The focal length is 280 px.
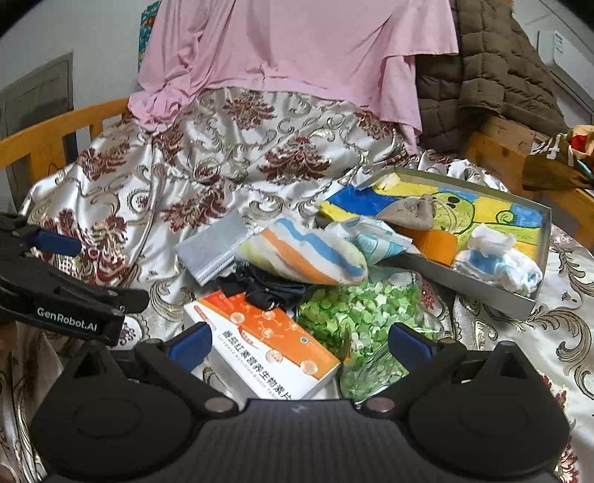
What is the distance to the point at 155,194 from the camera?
0.40 m

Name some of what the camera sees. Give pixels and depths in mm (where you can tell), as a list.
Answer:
- grey face mask (214, 253): 284 mm
- orange-white box (267, 342): 220 mm
- brown quilted coat (483, 67): 484 mm
- wooden bed rail (56, 134)
- pink sheet (297, 48): 829 mm
- black cloth (260, 288): 254 mm

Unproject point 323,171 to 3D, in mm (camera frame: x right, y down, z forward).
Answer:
(53, -201, 622)

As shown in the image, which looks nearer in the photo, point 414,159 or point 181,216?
point 181,216

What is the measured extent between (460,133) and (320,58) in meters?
0.60

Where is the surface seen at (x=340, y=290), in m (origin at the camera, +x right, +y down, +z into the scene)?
(0.040, 0.033, 0.273)

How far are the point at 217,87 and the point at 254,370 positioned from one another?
0.86 meters

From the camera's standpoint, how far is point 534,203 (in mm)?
342

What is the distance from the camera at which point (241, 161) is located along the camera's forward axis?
58.0cm

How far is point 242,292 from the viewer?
25.9 centimetres

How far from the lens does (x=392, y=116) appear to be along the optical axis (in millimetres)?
729

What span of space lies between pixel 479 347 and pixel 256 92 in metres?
0.83

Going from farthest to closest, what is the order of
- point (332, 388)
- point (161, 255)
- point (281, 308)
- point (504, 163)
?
1. point (504, 163)
2. point (161, 255)
3. point (281, 308)
4. point (332, 388)

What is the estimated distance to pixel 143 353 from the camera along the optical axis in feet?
0.24

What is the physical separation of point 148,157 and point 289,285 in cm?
45.8

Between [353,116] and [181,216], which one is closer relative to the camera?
[181,216]

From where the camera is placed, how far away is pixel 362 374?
210 millimetres

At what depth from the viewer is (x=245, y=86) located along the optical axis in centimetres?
72.8
